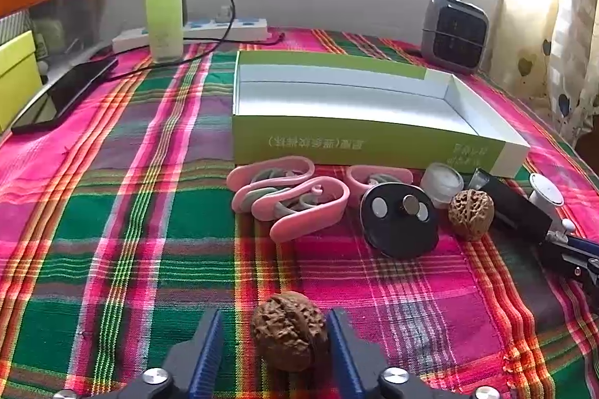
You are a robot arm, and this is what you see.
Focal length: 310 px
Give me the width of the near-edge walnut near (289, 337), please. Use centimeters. Roughly 2.7 centimeters.
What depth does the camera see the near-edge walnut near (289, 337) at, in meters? Estimated at 0.106 meters.
